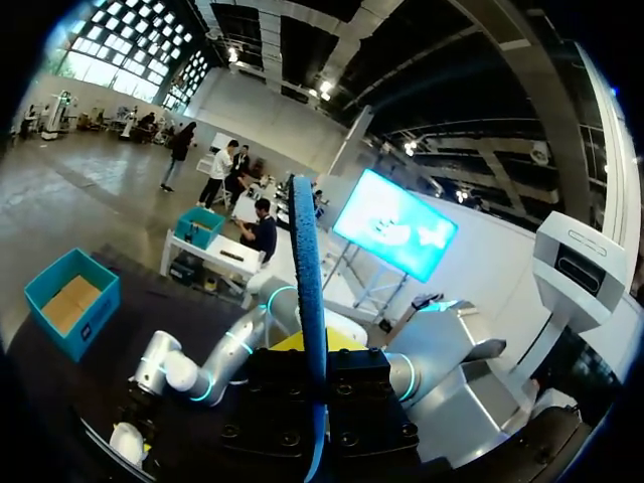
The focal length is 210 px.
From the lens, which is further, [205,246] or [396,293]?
[396,293]

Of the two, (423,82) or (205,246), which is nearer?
(205,246)

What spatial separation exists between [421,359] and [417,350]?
2.9 centimetres

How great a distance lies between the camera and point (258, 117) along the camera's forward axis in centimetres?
676.3

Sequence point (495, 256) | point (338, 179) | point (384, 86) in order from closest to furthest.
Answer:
point (495, 256) → point (384, 86) → point (338, 179)

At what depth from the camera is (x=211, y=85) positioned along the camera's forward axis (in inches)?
228.26

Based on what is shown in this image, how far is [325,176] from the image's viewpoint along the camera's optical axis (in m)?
7.127

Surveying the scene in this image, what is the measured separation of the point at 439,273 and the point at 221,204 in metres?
4.435

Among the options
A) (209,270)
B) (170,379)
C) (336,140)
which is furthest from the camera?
(336,140)

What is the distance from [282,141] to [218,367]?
805.4 centimetres

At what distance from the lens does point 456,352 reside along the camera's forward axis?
0.318m

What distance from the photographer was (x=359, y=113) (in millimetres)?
6128

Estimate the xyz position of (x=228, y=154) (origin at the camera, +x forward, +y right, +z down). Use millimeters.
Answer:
(3640, -1797, -1814)

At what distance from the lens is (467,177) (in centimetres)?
536.7

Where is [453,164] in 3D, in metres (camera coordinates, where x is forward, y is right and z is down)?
(5.608, 4.352, -2.687)

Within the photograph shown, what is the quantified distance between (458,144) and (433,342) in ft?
21.157

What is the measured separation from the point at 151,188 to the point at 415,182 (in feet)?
26.490

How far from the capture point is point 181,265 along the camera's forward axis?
1.413 meters

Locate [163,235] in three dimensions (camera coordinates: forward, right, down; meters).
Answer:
(2.425, -2.223, -0.151)

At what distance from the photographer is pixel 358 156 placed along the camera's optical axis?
279.68 inches

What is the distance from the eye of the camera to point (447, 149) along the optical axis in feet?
16.955

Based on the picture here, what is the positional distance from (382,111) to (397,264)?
5.794m
